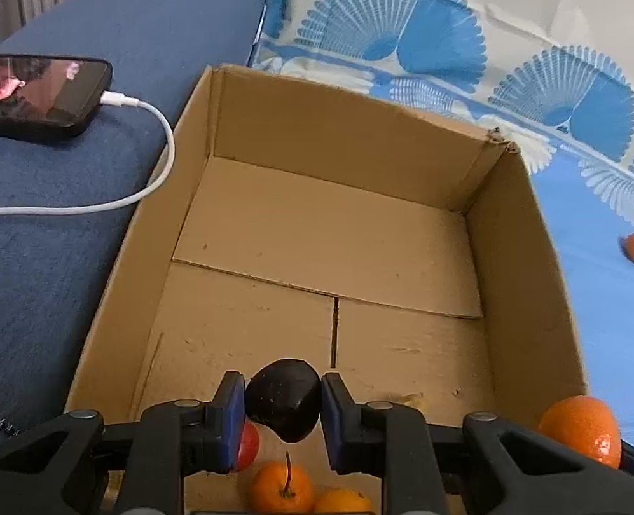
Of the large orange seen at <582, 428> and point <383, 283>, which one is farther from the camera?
Point <383, 283>.

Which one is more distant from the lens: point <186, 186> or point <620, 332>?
Point <620, 332>.

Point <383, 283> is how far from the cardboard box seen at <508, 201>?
5.3 in.

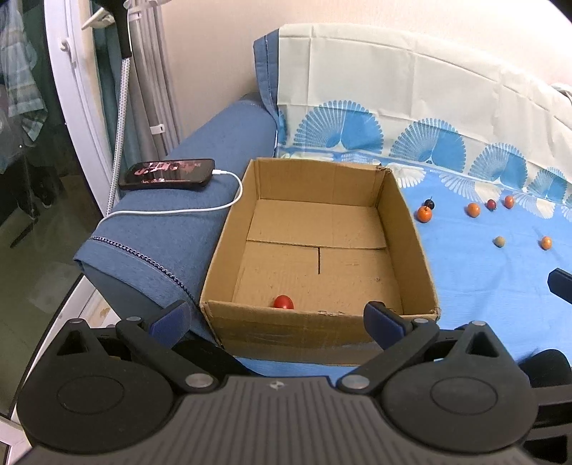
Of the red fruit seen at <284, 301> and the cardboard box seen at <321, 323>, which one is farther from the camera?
The red fruit.

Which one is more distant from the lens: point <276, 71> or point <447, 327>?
Point <276, 71>.

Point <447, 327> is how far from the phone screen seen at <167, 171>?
21.4 in.

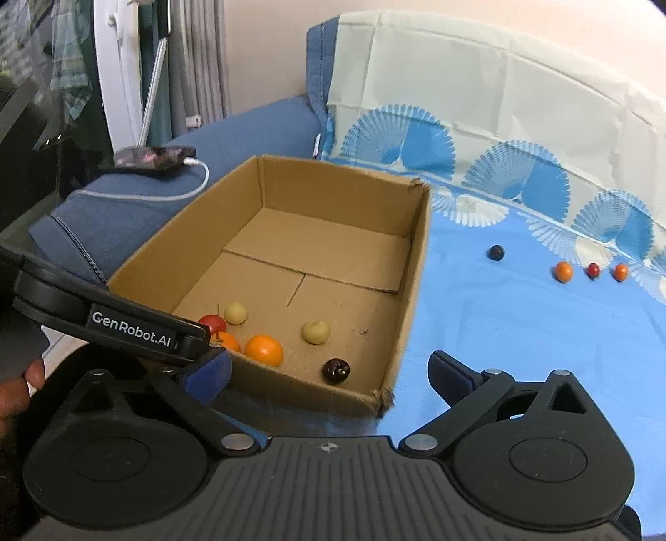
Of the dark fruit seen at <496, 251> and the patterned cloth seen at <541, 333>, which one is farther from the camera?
The dark fruit.

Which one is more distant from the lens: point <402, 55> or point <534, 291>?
Point <402, 55>.

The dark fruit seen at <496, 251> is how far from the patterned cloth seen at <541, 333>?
6.7 in.

